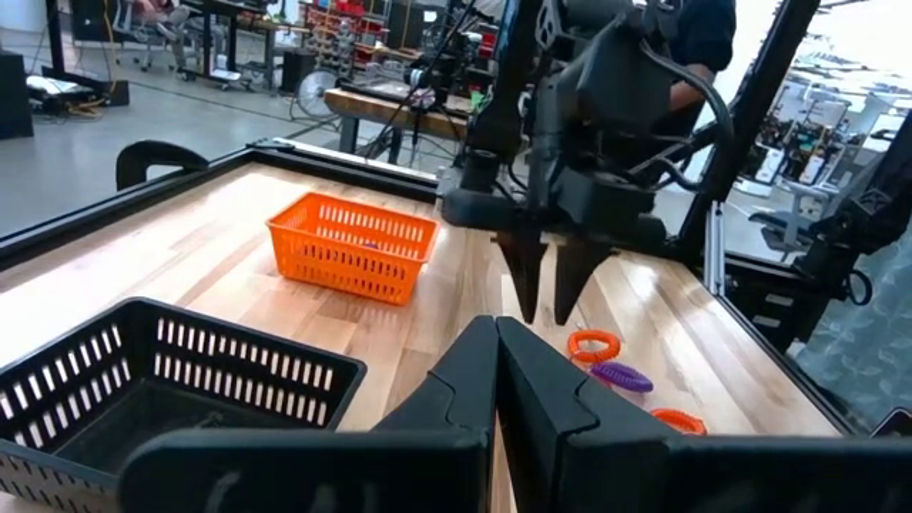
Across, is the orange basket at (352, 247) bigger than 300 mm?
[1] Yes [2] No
2
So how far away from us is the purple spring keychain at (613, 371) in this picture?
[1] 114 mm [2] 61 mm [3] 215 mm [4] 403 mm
4
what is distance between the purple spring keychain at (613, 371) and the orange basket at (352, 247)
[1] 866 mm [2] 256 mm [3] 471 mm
2
